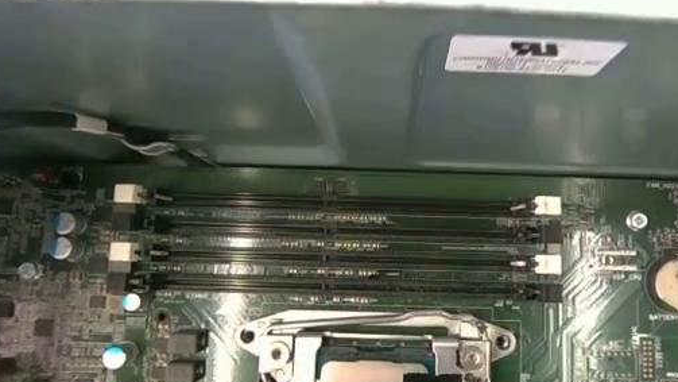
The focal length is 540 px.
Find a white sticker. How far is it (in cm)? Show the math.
Pixel: (481, 54)
Edge pixels: (448, 52), (612, 58)
Span in the image = √((612 - 448)² + (58 - 52)²) = 164 px
Actual span ≈ 3.0 cm
Distance from the camera = focal length · actual span / span in the image = 540 · 3.0 / 164 = 9.9 cm
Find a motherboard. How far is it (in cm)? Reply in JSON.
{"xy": [152, 301], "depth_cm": 19.6}
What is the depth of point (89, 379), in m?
0.191
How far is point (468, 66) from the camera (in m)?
0.104
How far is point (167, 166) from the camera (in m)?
0.201
